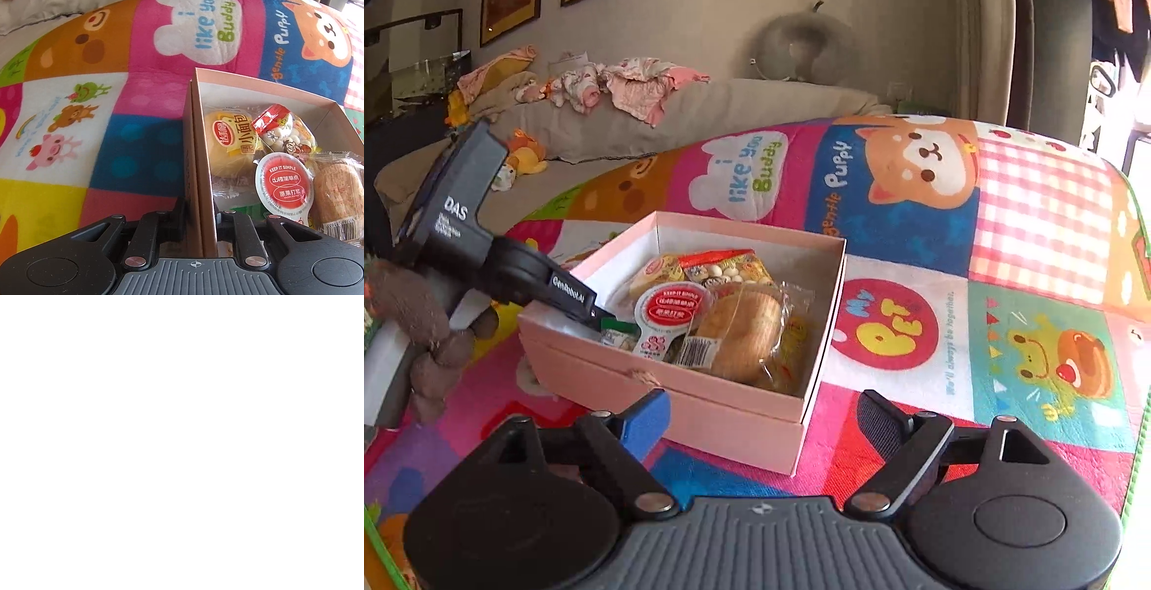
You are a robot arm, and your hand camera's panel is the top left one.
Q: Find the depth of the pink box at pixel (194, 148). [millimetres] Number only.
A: 130
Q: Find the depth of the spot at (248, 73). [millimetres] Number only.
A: 290
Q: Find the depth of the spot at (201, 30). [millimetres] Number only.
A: 263
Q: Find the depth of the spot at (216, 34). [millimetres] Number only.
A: 265
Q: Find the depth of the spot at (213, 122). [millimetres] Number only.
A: 180
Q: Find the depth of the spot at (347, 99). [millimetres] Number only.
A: 301
